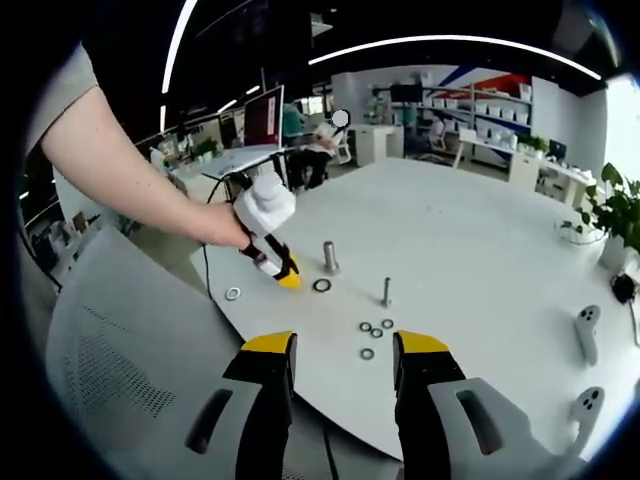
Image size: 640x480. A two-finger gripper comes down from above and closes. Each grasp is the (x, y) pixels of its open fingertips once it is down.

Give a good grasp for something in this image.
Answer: [[316, 256], [344, 258]]

